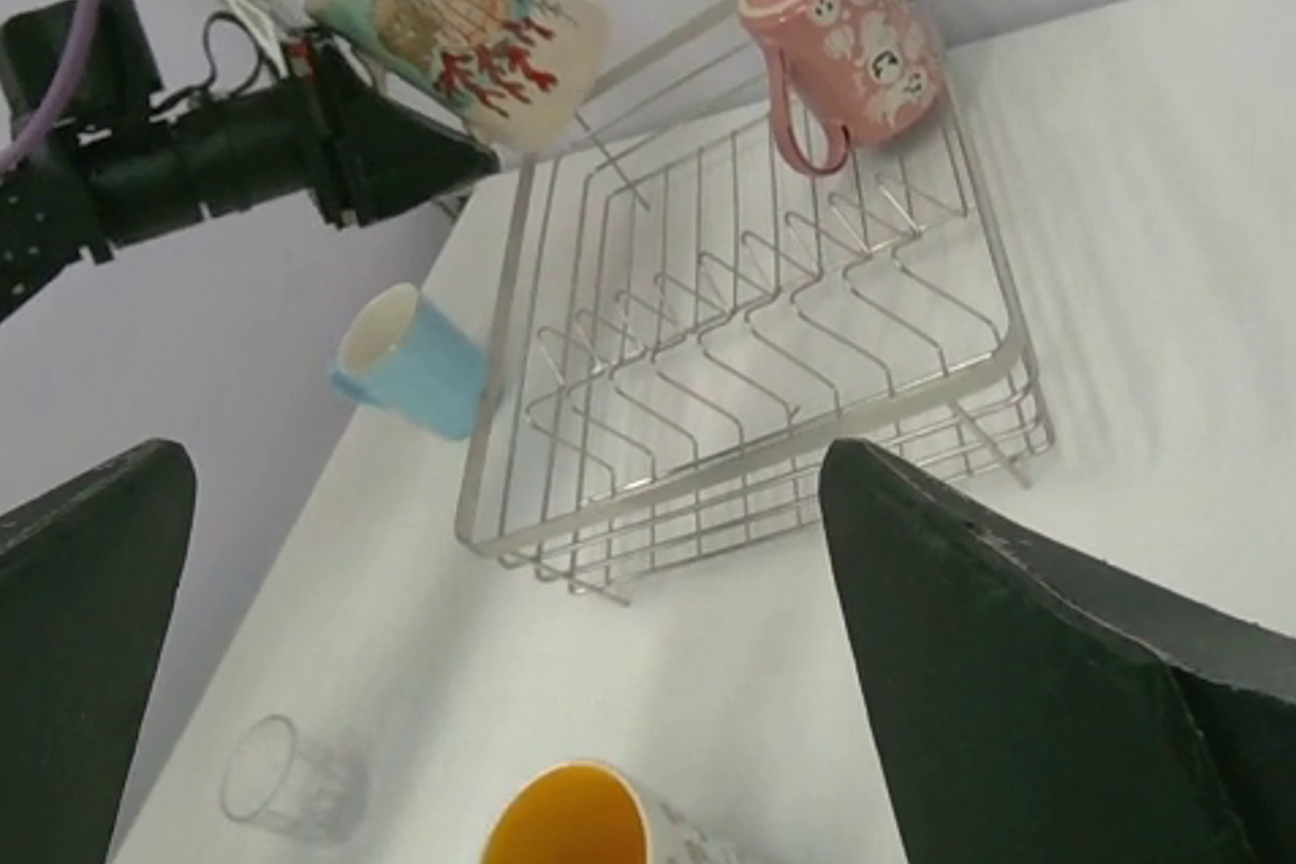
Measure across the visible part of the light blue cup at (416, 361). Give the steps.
Real size ≈ 8.1 cm
Endpoints: (397, 411), (438, 310)
Size in pixels = √((438 − 397)² + (411 − 310)²) = 109 px
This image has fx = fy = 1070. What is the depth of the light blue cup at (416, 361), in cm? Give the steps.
Depth = focal length × real size / size in pixels = 1070 × 8.1 / 109 = 79.5 cm
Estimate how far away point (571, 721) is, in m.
0.593
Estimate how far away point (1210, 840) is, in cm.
6.6
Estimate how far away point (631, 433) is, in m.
0.704
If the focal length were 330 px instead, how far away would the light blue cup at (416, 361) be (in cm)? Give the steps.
Depth = focal length × real size / size in pixels = 330 × 8.1 / 109 = 24.5 cm
